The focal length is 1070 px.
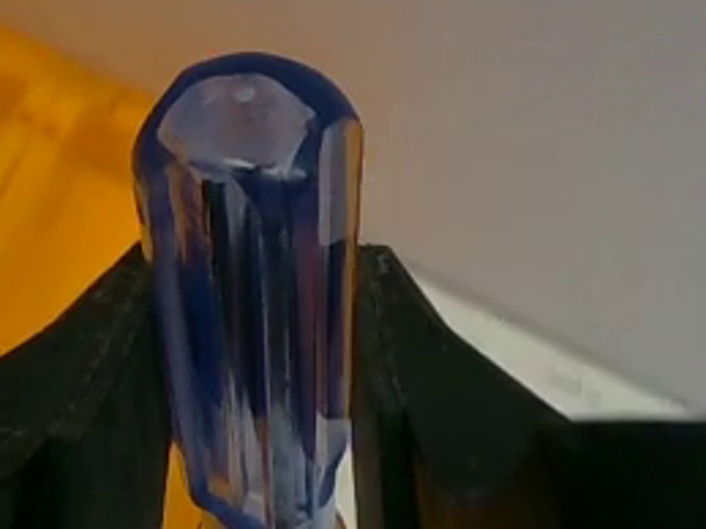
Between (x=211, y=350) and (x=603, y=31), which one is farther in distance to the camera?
(x=603, y=31)

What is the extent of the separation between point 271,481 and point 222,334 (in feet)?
0.092

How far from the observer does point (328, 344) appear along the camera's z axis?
0.430ft

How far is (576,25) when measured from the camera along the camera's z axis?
11.06 inches

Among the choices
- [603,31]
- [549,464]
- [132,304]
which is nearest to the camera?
[549,464]

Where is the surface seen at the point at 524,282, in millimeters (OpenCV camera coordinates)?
(64, 6, 404)

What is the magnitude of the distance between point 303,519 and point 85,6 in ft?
0.821

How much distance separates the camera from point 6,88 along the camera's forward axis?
0.398m

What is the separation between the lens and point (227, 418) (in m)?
0.135

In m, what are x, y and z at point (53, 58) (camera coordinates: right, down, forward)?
(-0.111, -0.076, 0.384)

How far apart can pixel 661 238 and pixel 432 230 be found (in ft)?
0.277

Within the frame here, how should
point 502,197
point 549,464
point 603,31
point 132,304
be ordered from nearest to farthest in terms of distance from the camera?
point 549,464, point 132,304, point 603,31, point 502,197

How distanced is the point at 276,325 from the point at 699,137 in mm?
211

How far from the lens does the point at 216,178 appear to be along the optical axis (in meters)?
0.110

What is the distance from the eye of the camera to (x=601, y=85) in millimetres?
298

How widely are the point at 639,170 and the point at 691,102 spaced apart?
36mm

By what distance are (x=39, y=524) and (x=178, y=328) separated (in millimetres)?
56

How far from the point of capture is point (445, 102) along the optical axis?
328mm

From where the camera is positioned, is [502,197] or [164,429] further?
[502,197]

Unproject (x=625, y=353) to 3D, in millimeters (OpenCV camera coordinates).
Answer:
(105, 33, 422)

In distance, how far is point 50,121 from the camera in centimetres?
38.4

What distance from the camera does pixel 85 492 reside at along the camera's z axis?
8.5 cm
